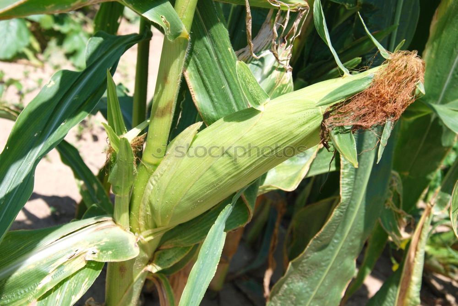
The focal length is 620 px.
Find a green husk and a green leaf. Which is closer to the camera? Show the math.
Green husk: pixel (236, 153), depth ≈ 49.5 cm
Green leaf: pixel (86, 178), depth ≈ 64.0 cm
Compare the depths: 49.5 < 64.0
Answer: green husk
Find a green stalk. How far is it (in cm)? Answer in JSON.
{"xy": [141, 77], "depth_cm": 66.3}
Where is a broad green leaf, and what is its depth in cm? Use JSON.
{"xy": [204, 225], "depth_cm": 57.0}
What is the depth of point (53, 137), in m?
0.52
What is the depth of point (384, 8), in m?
0.60
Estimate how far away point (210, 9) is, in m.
0.52
